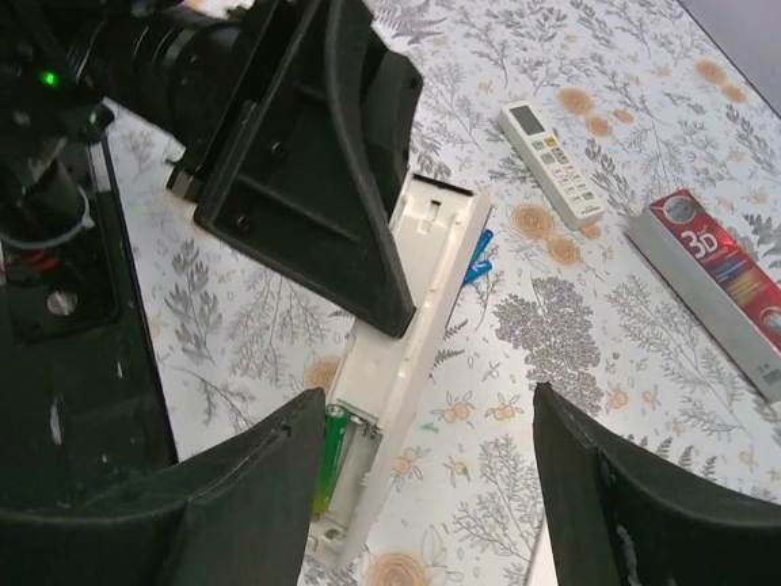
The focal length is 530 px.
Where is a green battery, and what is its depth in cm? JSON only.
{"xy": [335, 414], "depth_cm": 19.7}
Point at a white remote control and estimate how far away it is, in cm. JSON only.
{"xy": [579, 204], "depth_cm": 48.6}
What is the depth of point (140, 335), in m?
0.394
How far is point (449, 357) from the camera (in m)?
0.419
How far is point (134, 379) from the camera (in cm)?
37.8
